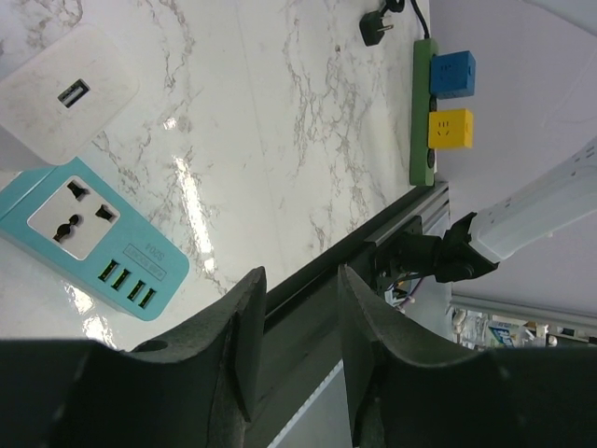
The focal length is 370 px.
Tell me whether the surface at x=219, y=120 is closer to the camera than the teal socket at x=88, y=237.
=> no
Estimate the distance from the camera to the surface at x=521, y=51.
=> 667 mm
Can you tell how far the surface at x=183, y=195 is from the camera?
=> 278 mm
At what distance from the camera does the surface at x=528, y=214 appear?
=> 422 mm
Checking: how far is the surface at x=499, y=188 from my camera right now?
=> 778 mm
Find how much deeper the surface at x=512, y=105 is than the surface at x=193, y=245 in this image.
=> 417 mm
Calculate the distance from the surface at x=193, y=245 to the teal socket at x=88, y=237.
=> 98 mm
